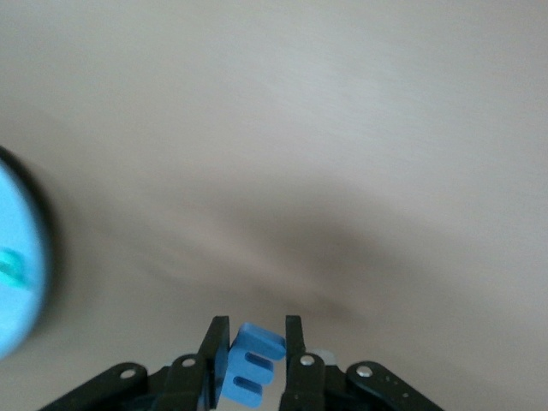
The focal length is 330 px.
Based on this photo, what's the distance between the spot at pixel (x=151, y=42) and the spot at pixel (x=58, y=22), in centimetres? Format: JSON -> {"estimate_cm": 7.2}
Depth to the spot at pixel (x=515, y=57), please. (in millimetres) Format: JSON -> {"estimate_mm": 195}
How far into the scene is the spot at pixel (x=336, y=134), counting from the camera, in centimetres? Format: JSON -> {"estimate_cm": 21.8}
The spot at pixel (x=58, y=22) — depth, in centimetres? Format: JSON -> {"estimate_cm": 23.6}
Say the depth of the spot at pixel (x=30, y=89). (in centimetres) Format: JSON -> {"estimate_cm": 24.8}
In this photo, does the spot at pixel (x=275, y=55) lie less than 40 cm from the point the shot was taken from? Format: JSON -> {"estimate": true}
